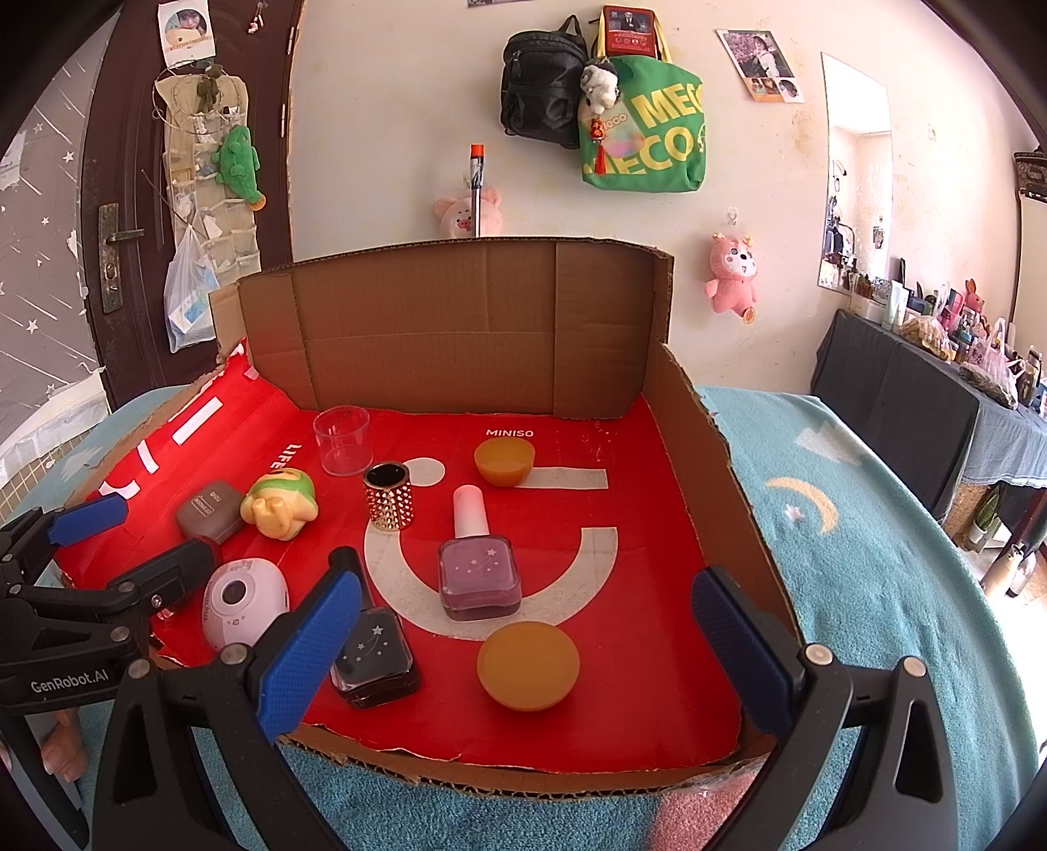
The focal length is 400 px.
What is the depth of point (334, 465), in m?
0.246
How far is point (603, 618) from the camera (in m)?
0.164
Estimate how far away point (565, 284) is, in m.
0.253
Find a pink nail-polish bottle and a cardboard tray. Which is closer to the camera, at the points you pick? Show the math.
Pink nail-polish bottle: at (478, 568), depth: about 16.5 cm
Cardboard tray: at (492, 323), depth: about 27.8 cm
Compare the depths: 16.5 < 27.8
Answer: pink nail-polish bottle
